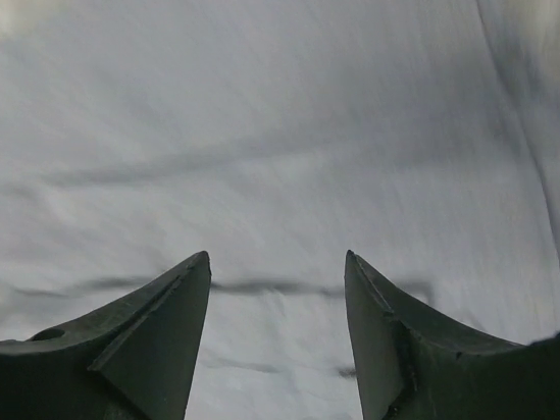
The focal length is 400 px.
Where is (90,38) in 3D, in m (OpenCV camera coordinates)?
(-0.092, -0.083, 0.195)

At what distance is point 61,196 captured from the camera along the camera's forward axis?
235mm

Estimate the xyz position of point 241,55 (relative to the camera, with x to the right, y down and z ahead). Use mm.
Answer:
(-18, -72, 187)

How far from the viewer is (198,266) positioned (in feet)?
0.434

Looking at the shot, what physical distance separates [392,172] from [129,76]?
0.453ft

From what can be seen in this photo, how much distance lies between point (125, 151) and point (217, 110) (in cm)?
5.7

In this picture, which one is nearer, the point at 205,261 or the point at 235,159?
the point at 205,261

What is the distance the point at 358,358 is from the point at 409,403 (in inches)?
2.01

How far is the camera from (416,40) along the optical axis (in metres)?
0.171

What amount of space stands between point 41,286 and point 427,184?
0.815 ft

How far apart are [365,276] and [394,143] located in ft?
0.310

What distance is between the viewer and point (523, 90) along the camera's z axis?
0.566 feet

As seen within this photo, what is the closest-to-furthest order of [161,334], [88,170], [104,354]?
1. [104,354]
2. [161,334]
3. [88,170]

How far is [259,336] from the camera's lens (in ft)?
0.840

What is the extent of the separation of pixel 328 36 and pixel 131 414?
0.528 feet

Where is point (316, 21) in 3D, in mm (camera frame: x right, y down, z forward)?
(16, -82, 175)

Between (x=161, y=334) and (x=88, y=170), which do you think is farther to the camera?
(x=88, y=170)

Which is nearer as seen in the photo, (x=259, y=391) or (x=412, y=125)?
(x=412, y=125)

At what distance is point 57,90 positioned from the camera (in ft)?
0.686

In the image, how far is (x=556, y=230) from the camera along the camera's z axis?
0.196 m

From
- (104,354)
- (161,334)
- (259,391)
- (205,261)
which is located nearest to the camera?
(104,354)

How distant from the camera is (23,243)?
251mm

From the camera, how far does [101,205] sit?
9.13 inches
